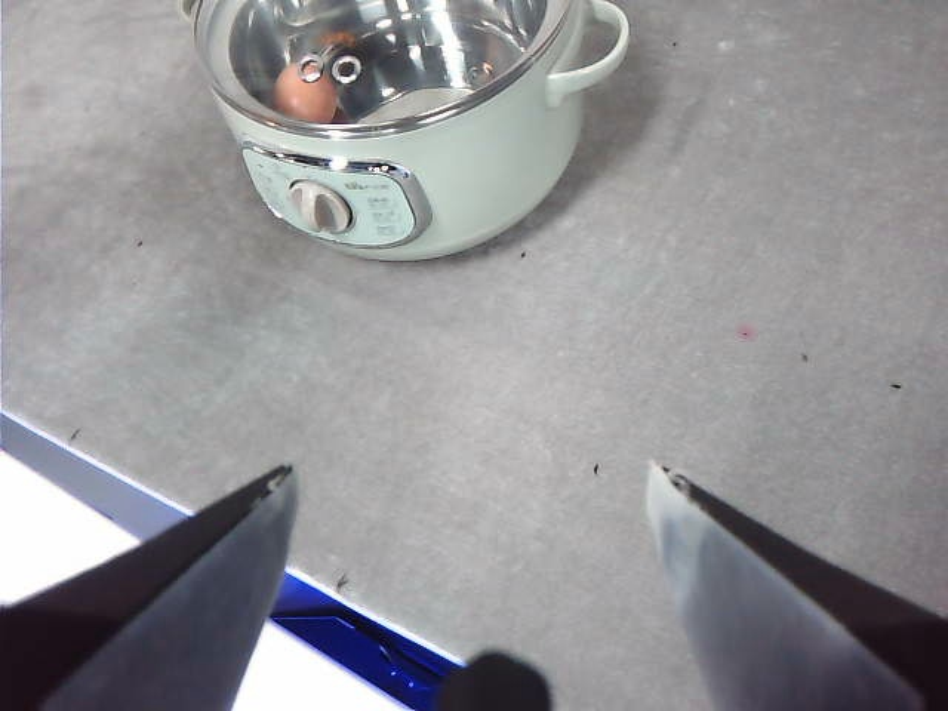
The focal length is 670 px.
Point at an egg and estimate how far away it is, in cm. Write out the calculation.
Location: (301, 99)
Edge pixels: (274, 85), (336, 102)
Apparent size = √((336 - 274)² + (102 - 85)²) = 64 px
Physical size ≈ 4.4 cm
Depth = focal length · physical size / apparent size = 670 · 4.4 / 64 = 46.1 cm
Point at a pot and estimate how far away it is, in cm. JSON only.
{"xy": [403, 126], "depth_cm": 35.9}
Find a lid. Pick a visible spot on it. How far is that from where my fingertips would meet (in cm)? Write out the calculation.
Where the fingertips would meet: pixel (485, 482), depth ≈ 13.4 cm
Lid: pixel (317, 67), depth ≈ 47.4 cm
Forward = object depth - fingertip depth = 47.4 - 13.4 = 34.0 cm
Right of the fingertips ≈ -11.9 cm
Down from the fingertips ≈ -22.8 cm
Total distance = √(forward² + right² + down²) = √(34.0² + (-11.9)² + (-22.8)²) = 42.6 cm
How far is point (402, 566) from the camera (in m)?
0.382
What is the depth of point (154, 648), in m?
0.080
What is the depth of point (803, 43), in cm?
53.0
